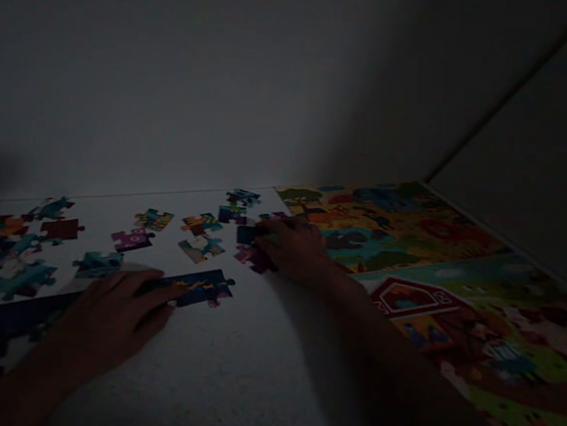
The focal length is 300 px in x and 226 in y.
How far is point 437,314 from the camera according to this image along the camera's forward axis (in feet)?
1.379

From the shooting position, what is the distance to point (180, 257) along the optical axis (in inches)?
15.16

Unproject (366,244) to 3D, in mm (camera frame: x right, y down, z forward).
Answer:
(116, 59, 492)

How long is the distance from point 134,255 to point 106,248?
4.0 cm

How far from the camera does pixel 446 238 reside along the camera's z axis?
1.829 ft

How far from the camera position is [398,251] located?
1.636 feet

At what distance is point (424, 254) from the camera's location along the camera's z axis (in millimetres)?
508

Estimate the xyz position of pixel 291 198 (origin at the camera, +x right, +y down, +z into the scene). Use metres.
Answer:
(0.011, -0.034, 0.548)

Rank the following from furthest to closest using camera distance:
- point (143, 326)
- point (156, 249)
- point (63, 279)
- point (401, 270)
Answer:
1. point (401, 270)
2. point (156, 249)
3. point (63, 279)
4. point (143, 326)

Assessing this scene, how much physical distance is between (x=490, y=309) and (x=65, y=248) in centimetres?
53.9

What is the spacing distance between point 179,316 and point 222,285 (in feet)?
0.220

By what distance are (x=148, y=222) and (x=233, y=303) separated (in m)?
0.190

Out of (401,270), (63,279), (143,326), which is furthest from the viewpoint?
(401,270)

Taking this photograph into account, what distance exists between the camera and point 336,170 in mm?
604

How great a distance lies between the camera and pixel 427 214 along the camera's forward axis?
60.5 cm

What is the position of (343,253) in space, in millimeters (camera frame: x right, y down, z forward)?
(79, 74, 463)

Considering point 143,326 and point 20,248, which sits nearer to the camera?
point 143,326

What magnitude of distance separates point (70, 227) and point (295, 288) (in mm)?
314

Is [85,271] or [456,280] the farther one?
[456,280]

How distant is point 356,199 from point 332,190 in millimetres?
45

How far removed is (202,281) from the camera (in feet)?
1.191

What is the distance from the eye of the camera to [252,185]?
0.541m

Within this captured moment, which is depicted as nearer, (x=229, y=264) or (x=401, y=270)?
(x=229, y=264)
